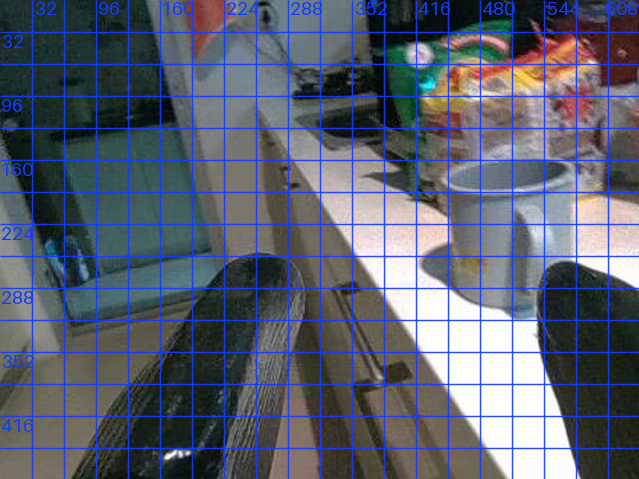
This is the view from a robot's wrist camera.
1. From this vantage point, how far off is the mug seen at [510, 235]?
approximately 330 mm
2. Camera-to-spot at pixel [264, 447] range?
approximately 77 mm
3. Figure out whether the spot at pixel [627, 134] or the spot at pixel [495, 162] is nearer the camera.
the spot at pixel [495, 162]
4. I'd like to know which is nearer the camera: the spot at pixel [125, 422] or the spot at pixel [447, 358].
the spot at pixel [125, 422]
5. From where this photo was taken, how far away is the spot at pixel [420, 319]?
approximately 366 mm
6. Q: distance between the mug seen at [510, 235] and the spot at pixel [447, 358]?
approximately 82 mm
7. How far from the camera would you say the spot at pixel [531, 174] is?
approximately 380 mm
